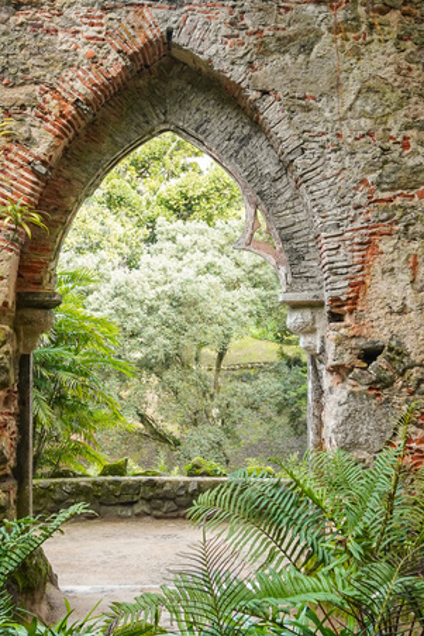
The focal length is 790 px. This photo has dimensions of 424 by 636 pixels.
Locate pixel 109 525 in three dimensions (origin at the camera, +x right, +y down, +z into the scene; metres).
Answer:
(-1.00, 1.97, 8.01)

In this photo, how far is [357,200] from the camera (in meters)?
4.74

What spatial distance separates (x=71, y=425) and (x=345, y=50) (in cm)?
477

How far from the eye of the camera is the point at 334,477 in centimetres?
342

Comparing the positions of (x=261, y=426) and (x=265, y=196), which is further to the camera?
(x=261, y=426)

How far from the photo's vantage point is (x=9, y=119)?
4.57 m

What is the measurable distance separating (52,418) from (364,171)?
14.1 feet

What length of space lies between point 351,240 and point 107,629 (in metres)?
2.52

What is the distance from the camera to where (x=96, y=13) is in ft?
15.1

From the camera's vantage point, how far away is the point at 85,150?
4.94 metres

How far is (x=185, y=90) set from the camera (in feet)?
16.3

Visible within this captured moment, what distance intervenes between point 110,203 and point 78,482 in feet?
20.5

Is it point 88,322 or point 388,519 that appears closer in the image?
point 388,519

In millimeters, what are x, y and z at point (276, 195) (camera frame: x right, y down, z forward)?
(404, -774, 4935)

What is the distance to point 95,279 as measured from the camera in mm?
8493

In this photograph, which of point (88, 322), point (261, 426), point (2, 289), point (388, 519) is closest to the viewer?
point (388, 519)

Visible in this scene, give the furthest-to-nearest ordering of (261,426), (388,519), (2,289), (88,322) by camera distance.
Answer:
(261,426) > (88,322) > (2,289) > (388,519)

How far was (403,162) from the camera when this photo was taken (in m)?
4.75

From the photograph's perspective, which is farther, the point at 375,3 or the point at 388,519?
the point at 375,3

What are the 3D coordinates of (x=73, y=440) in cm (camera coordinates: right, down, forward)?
(-142, 122, 831)

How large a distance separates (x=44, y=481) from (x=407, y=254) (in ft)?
15.1

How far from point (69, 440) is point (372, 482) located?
5369 millimetres

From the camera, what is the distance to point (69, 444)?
8.19 metres
